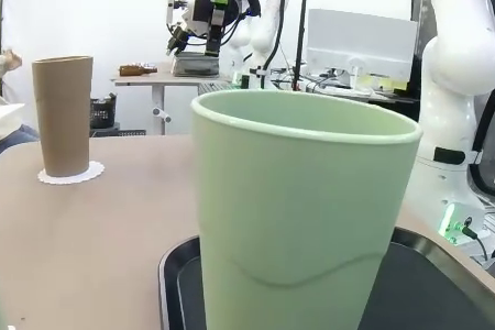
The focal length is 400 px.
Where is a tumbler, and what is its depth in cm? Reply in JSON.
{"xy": [303, 268], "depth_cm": 12.9}
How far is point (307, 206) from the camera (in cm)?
11.8
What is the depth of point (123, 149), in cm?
60.1
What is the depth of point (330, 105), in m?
0.18
